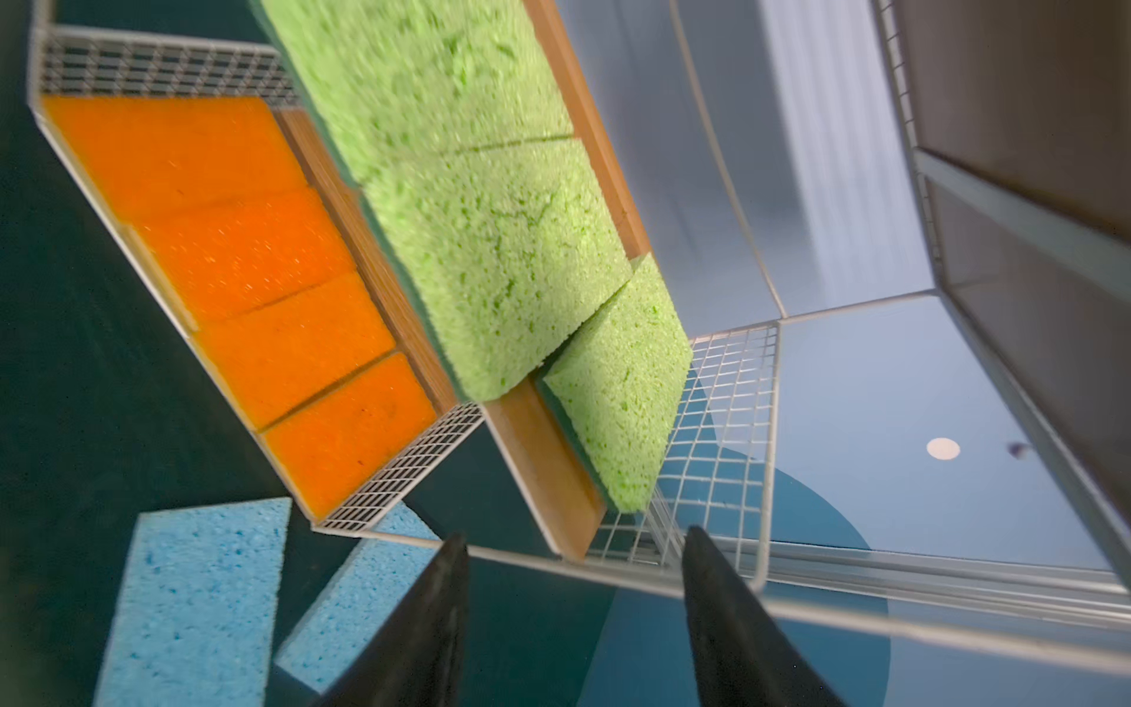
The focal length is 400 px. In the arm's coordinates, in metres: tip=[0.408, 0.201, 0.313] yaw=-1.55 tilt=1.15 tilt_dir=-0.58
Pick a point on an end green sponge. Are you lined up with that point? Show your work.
End green sponge: at (617, 392)
Going straight down, the gripper lands at: (219, 519)
Error right in the image ≈ 0.070 m
Error up in the image ≈ 0.053 m
Image right, in the arm's axes = (cos(yaw), sin(yaw)) = (cos(-1.55), sin(-1.55)) = (0.021, -1.000)
Image up, in the arm's axes = (-sin(yaw), cos(yaw)) = (1.000, 0.021)
Move = error right * image right + error up * image up = 0.070 * (0.021, -1.000) + 0.053 * (1.000, 0.021) = (0.054, -0.069) m
New position = tip + move = (0.408, 0.201) + (0.054, -0.069) = (0.462, 0.132) m
Length of the move = sqrt(0.054^2 + (-0.069)^2) = 0.088 m
Lined up (within 0.02 m)? 0.088 >= 0.02, so no
